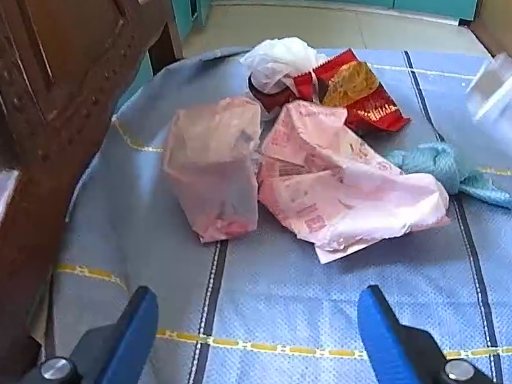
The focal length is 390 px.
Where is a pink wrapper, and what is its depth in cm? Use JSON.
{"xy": [326, 185], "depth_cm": 22.4}
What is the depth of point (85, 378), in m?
0.072
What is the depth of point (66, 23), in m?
0.197
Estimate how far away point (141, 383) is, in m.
0.165
